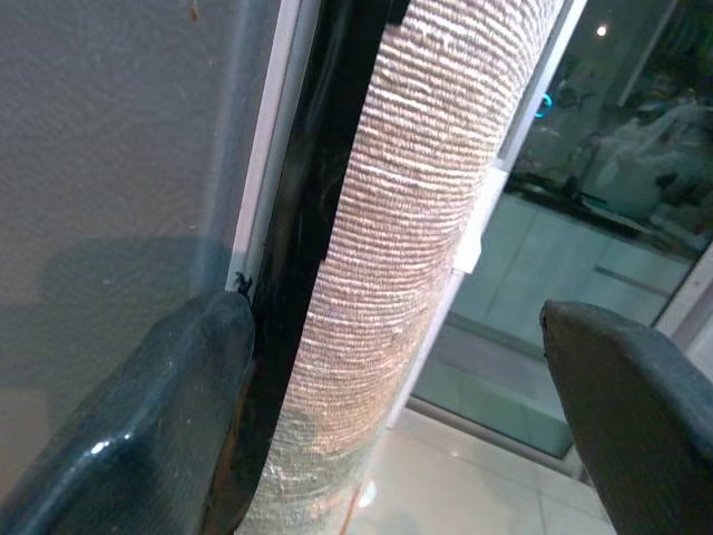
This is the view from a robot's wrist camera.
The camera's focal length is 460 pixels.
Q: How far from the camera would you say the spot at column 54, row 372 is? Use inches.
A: 4.3 inches
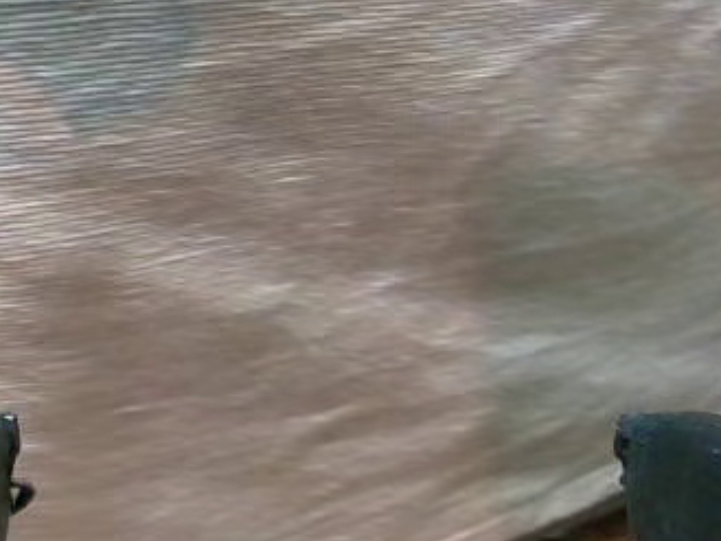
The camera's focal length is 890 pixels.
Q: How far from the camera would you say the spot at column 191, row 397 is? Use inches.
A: 9.6 inches
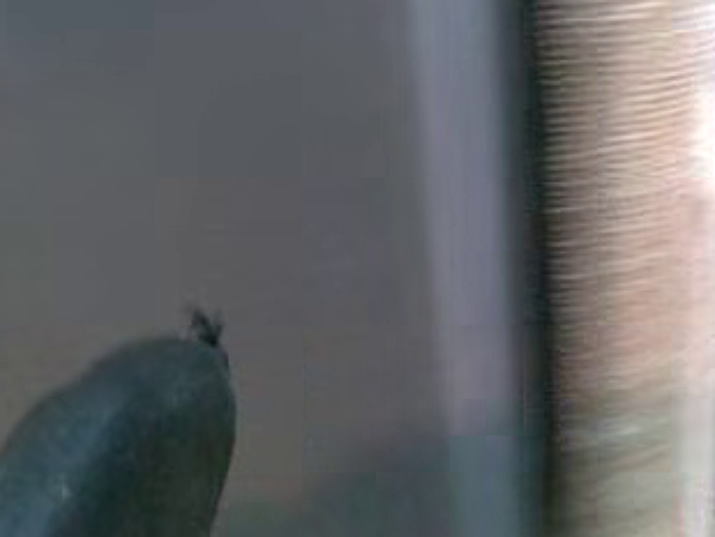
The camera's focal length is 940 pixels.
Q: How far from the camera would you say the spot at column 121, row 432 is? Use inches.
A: 2.9 inches
